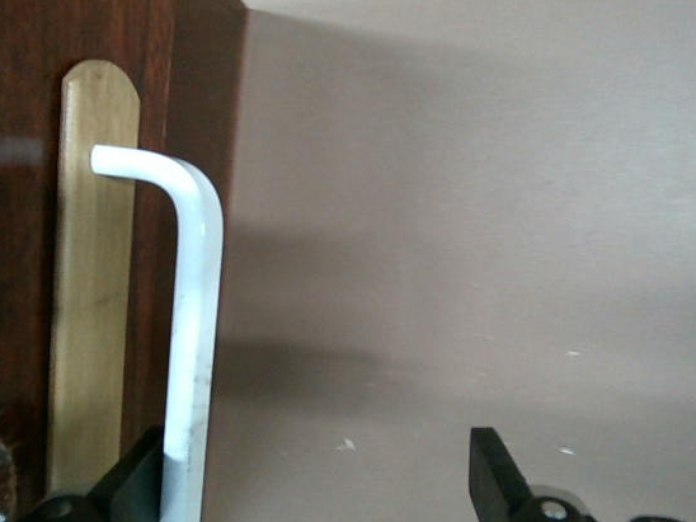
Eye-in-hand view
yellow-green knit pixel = Yellow-green knit not visible.
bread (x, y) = Bread not found.
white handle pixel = (193, 351)
